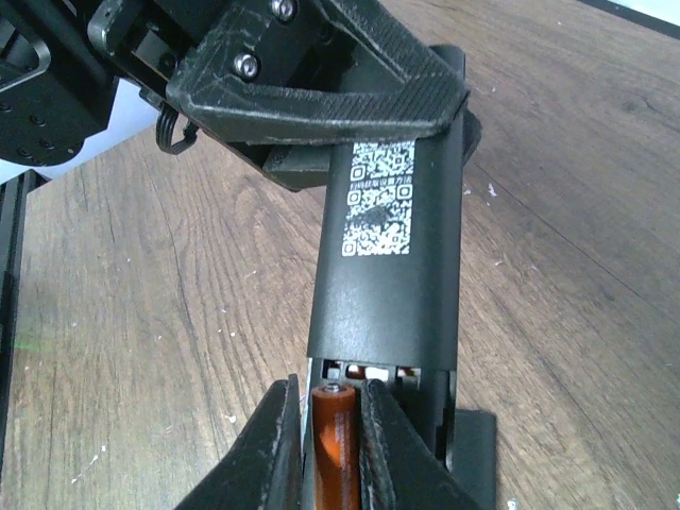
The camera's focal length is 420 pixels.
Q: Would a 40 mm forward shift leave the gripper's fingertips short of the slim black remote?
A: No.
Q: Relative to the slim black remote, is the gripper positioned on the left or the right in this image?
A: Left.
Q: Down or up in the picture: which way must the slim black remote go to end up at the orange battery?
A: Down.
